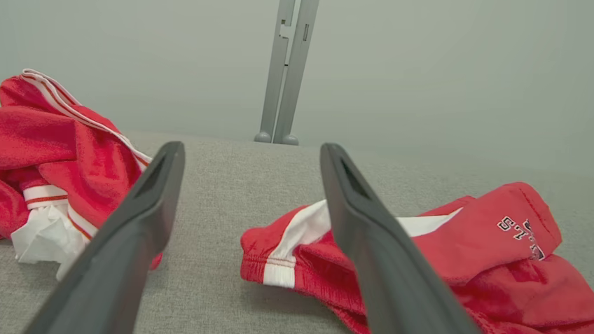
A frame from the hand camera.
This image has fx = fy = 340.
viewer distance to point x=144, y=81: 28 in
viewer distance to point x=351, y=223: 3 in
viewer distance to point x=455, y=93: 34 in
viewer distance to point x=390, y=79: 32 in
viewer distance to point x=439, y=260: 10 in
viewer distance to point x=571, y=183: 23 in
